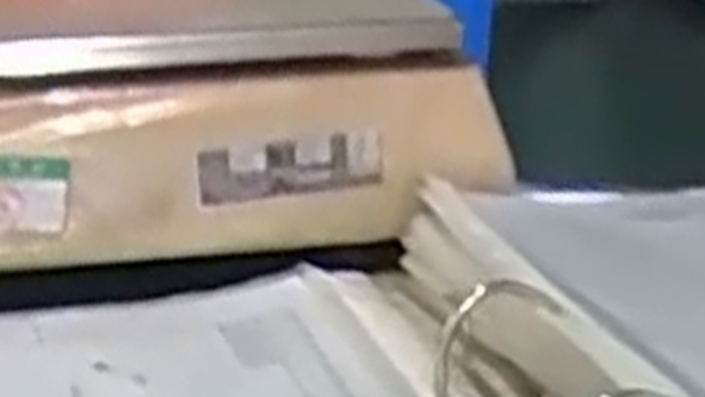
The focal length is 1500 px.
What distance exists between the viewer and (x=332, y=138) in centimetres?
58.7

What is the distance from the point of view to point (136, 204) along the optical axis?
59.2 cm

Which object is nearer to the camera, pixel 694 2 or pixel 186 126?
pixel 186 126

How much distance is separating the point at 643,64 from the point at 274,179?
1.635 feet

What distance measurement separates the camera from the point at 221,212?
0.590 metres

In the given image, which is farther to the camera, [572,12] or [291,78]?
[572,12]

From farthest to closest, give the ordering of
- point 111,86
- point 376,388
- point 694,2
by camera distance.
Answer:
point 694,2
point 111,86
point 376,388

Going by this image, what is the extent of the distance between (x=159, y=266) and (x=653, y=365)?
22.0cm

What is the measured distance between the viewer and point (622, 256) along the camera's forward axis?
1.864ft

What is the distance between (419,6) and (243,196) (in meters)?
0.104

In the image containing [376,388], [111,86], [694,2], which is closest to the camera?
[376,388]

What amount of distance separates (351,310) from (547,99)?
0.537 meters

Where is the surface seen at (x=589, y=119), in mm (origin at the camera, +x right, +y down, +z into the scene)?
(167, -56, 1071)

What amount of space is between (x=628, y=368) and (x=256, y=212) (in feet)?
0.599

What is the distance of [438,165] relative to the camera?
1.984 feet

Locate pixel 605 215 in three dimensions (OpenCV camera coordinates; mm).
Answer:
(99, 7, 598)

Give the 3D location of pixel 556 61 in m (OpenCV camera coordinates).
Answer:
(0.141, -0.095, 1.047)

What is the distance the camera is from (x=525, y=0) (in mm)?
1037

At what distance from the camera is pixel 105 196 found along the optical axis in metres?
0.588

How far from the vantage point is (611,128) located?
1.072m

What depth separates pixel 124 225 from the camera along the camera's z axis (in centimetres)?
59.3

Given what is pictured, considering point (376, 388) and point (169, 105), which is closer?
point (376, 388)

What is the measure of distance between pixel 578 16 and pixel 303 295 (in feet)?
1.623
